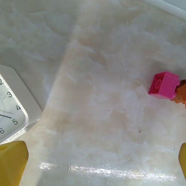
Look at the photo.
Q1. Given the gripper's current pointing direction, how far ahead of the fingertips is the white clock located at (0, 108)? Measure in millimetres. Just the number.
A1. 76

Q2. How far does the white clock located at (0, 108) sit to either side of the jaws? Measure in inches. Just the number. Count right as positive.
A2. -5

